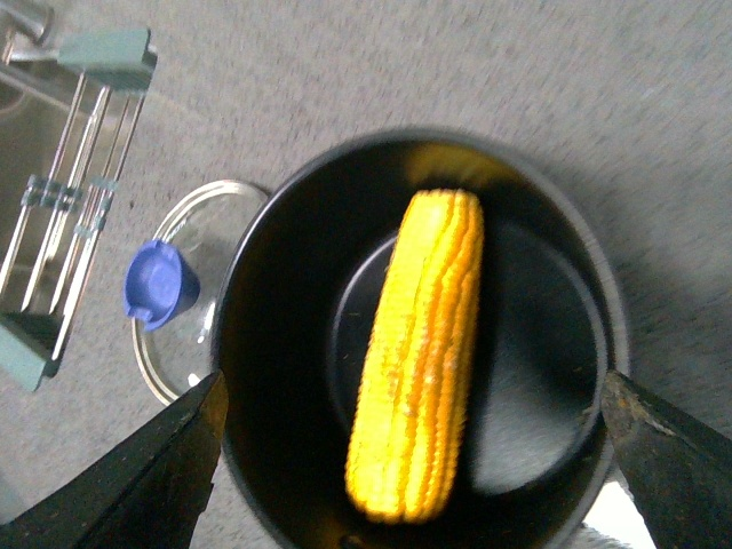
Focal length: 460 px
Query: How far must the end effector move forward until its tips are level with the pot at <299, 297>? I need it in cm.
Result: 12.7
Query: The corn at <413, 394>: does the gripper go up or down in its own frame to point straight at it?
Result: down
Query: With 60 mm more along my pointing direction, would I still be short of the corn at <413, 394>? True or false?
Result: True.
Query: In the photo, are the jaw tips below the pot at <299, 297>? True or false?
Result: True.
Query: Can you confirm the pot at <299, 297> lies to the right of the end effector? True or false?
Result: False.
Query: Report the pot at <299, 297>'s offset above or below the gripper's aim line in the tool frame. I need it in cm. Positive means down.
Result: 5.9
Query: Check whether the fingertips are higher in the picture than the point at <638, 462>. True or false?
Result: True.
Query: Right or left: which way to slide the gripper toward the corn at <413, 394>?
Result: right
